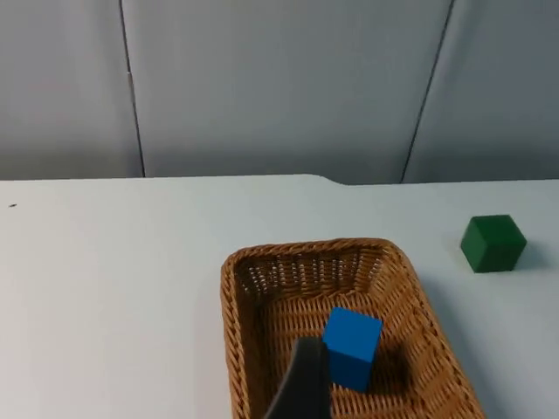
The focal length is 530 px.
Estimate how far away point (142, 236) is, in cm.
66.3
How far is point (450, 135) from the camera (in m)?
0.802
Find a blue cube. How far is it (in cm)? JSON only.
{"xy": [352, 333], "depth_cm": 48.7}
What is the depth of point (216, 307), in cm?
58.4
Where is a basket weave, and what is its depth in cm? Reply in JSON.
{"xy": [282, 290], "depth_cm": 58.5}
